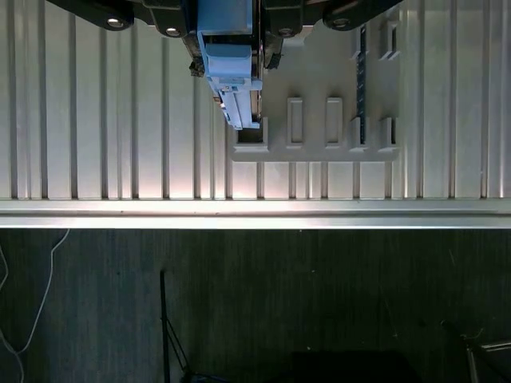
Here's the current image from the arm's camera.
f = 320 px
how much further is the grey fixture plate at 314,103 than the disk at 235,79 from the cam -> 24.3 centimeters
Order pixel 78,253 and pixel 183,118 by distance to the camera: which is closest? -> Pixel 183,118
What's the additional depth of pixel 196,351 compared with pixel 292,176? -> 85.4 centimeters
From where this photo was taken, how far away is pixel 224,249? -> 122.6 centimeters
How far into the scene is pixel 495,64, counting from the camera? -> 38.3 centimeters
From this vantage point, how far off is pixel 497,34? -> 38.3 centimeters
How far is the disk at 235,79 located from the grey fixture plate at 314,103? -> 26.2 centimeters
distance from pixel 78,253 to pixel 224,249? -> 59.6 centimeters
